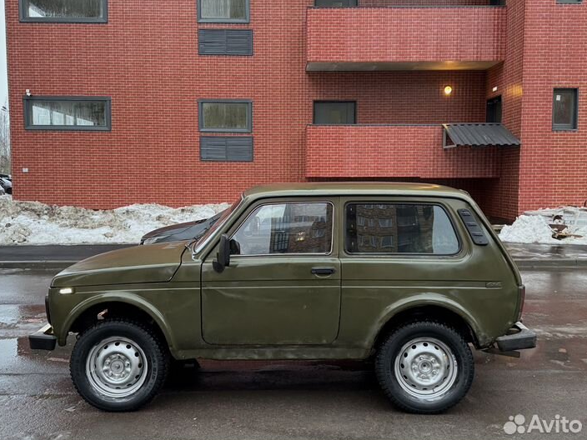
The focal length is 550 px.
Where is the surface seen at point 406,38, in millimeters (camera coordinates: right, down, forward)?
(3190, -5121, 15635)

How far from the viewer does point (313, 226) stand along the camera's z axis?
14.5 feet

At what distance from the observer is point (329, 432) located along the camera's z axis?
4006 mm

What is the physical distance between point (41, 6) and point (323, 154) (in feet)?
31.8

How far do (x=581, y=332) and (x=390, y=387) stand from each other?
3.62 metres

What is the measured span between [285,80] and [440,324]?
13799 millimetres

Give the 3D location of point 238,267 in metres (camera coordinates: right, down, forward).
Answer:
(-0.42, 0.37, 4.29)

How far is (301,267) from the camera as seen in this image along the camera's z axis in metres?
4.30

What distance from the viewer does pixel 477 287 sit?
4304 millimetres

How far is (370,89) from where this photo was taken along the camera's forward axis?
17279mm

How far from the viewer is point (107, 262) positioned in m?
4.51

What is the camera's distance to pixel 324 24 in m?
15.7

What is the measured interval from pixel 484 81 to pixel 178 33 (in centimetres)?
960

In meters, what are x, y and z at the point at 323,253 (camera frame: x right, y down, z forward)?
(0.23, 0.27, 4.36)

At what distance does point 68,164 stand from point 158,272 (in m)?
14.2

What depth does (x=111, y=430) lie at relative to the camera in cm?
402

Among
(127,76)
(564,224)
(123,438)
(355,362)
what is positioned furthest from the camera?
(127,76)

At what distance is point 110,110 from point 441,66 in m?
10.1

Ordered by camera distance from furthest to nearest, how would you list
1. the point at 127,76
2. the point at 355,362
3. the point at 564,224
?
the point at 127,76, the point at 564,224, the point at 355,362

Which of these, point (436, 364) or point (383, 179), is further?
point (383, 179)

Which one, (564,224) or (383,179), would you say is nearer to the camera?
(564,224)

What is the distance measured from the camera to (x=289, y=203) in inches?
175

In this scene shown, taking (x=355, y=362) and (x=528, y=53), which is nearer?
(x=355, y=362)
